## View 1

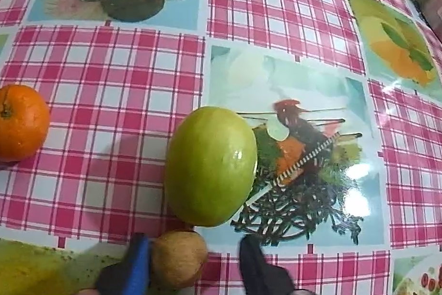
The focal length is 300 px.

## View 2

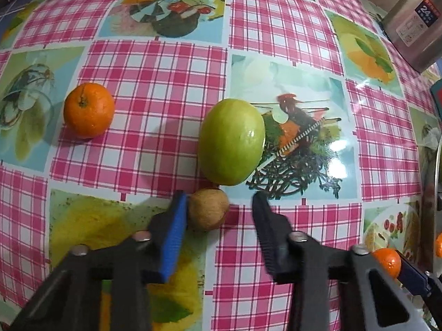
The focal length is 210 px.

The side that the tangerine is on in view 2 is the left.
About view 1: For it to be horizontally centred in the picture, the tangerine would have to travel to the right.
